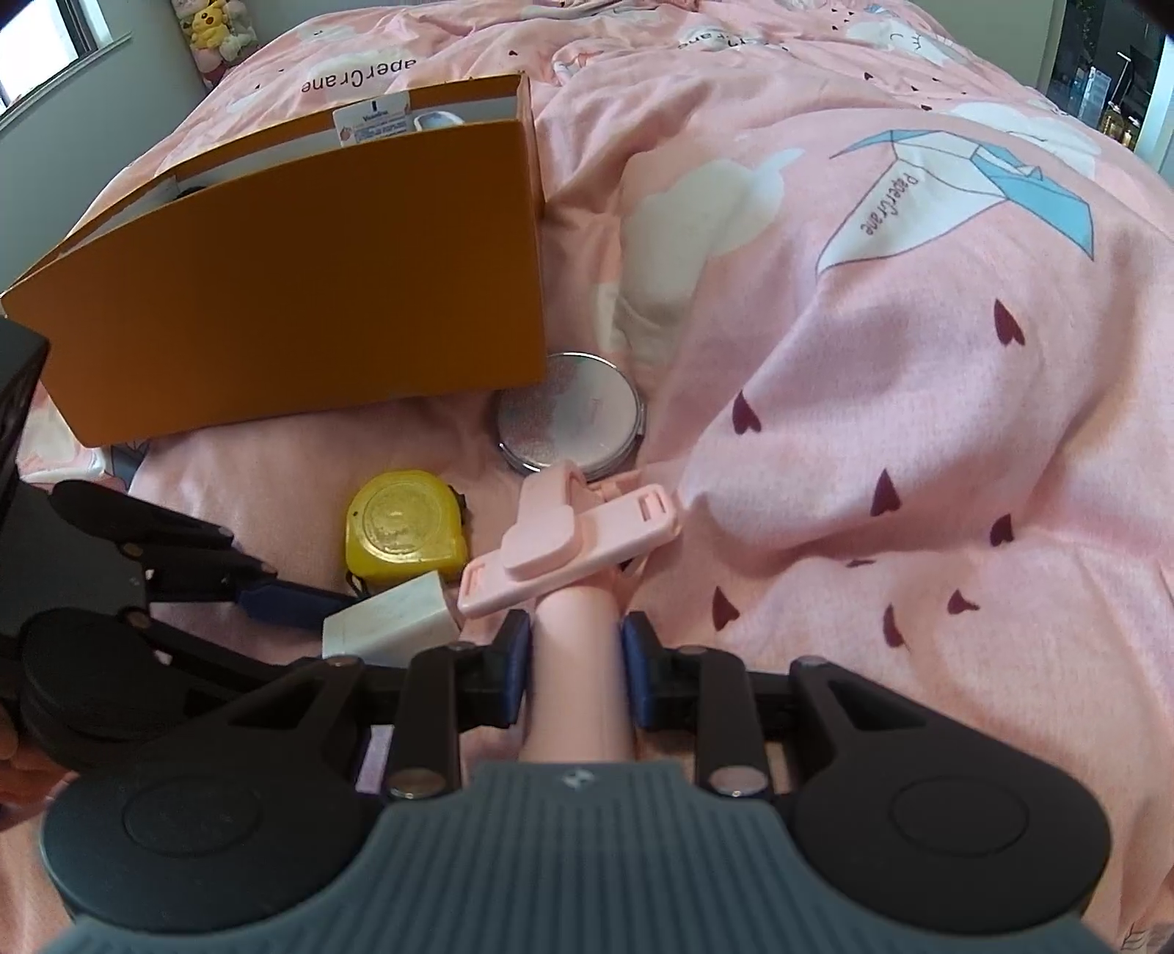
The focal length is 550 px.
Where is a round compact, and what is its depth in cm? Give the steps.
Location: (585, 415)
Opposite edges: (497, 405), (644, 424)
Size in the image = √((644 − 497)² + (424 − 405)²) = 148 px
True size ≈ 7.3 cm
Depth = focal length × true size ÷ size in the image = 550 × 7.3 ÷ 148 = 27.1 cm
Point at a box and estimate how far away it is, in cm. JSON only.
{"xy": [291, 269], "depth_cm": 18.0}
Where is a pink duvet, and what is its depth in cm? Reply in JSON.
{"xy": [882, 293], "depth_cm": 13.8}
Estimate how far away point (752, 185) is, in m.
0.211
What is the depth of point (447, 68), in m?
0.469
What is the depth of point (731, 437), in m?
0.171
